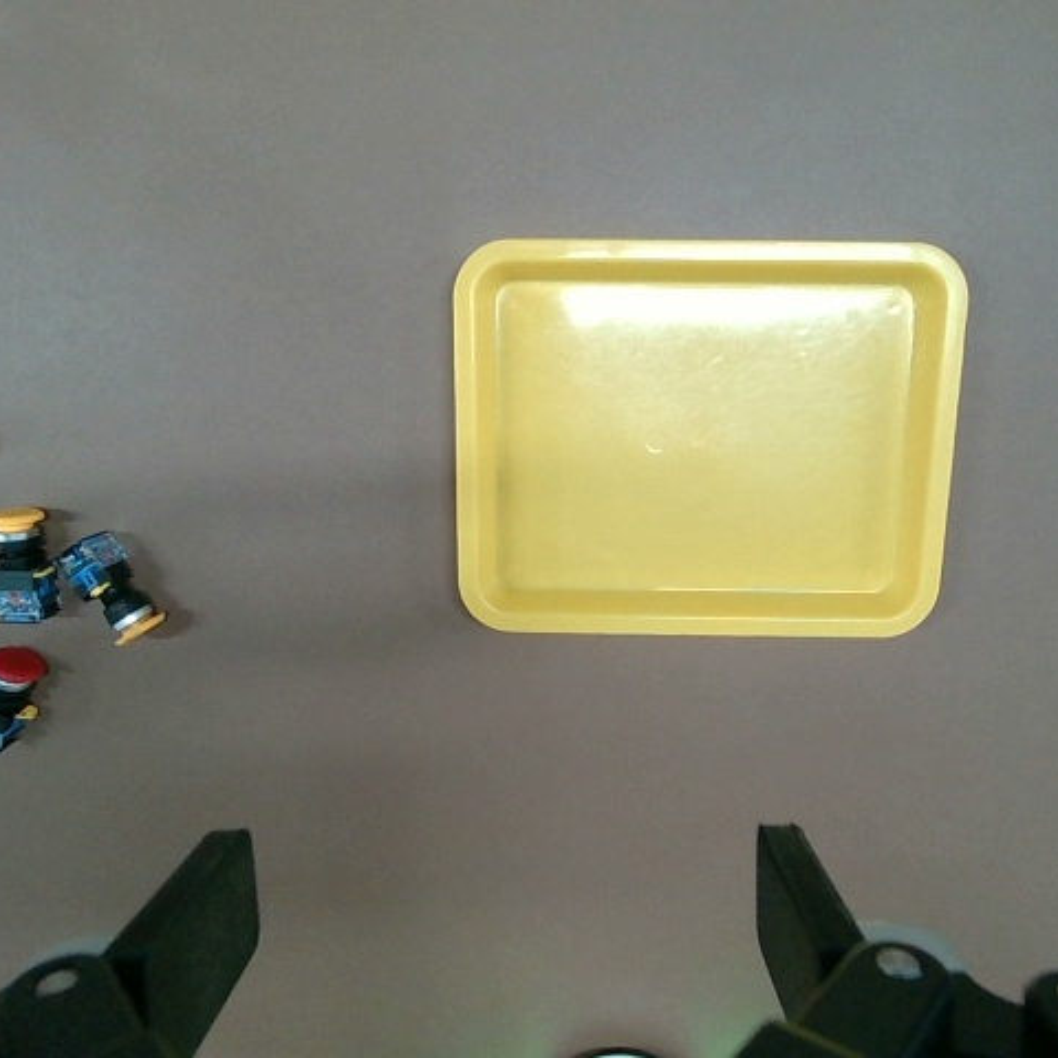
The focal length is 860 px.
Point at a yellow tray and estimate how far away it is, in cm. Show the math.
Pixel: (702, 441)
Edges: (458, 436), (953, 441)
Size in pixels = sqrt((953 - 458)^2 + (441 - 436)^2) = 495 px
True size: about 33.3 cm
Depth = focal length * true size / size in pixels = 860 * 33.3 / 495 = 57.9 cm
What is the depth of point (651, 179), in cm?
56.0
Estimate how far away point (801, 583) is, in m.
0.614
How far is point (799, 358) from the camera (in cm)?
58.1
